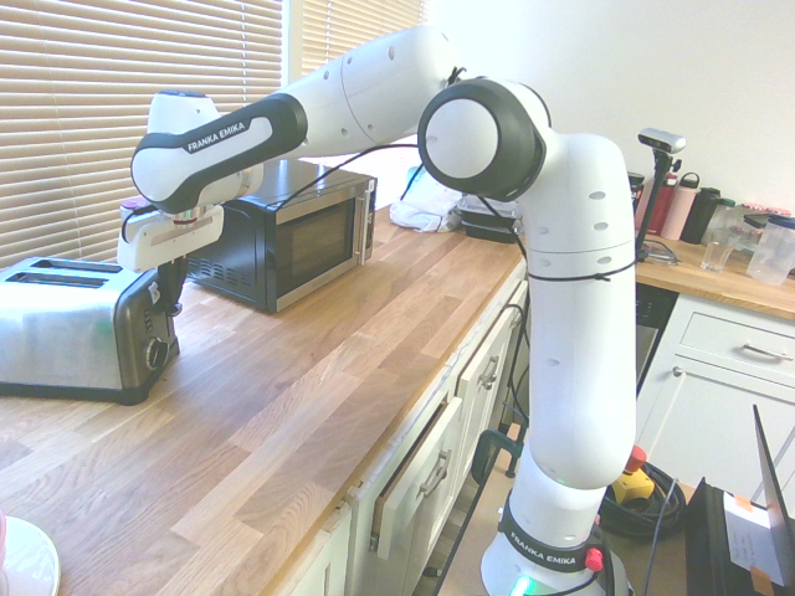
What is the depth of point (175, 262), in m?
0.81
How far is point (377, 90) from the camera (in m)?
0.51
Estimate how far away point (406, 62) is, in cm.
49.1
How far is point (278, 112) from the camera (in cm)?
52.7
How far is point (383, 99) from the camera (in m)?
0.51
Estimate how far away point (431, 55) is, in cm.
48.7
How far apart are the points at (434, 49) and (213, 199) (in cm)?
34.5
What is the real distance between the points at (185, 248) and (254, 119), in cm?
34.7
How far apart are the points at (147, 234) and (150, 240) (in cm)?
1.8
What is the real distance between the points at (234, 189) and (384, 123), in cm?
25.6
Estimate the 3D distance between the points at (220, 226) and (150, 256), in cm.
15.9
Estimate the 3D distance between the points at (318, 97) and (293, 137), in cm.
5.0
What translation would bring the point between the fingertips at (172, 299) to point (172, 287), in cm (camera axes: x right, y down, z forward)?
1.4, -2.1, -3.1
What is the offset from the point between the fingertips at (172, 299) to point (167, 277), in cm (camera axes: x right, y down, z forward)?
1.0, -3.7, -4.1
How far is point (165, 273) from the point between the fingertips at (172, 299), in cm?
6.3
